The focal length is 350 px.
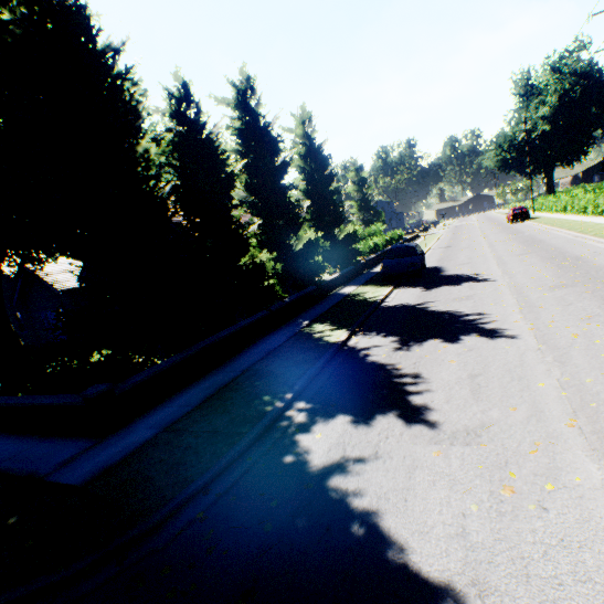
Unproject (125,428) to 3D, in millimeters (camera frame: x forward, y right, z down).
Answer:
(7100, -3484, 2515)

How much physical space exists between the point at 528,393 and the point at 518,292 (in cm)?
670

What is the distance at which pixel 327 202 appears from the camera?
2206 cm

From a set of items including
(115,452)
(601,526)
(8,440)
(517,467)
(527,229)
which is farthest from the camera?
(527,229)

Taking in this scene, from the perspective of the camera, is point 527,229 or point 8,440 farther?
point 527,229

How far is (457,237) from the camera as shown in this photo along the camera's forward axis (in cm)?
3610

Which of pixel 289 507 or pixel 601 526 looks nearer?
pixel 601 526

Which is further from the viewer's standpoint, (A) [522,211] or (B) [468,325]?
(A) [522,211]

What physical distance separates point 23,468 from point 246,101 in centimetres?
1531

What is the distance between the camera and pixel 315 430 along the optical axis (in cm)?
556

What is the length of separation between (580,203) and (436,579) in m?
35.7

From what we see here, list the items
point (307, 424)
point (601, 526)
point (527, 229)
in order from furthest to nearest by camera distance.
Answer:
point (527, 229)
point (307, 424)
point (601, 526)

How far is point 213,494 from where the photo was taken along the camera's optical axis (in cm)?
454

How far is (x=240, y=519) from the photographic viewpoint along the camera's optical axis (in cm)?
398

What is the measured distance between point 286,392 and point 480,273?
38.3 ft

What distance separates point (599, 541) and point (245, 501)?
347cm

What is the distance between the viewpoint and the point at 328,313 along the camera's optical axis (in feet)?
44.3

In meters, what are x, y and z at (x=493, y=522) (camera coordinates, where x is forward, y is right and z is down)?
(3.16, 1.77, 2.04)

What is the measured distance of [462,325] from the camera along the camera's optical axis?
8.83 metres

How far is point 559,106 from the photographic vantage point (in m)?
53.5

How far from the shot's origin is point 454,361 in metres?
6.79

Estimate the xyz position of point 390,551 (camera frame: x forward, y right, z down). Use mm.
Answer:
(3128, 806, 2261)

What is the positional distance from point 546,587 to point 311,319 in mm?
10734
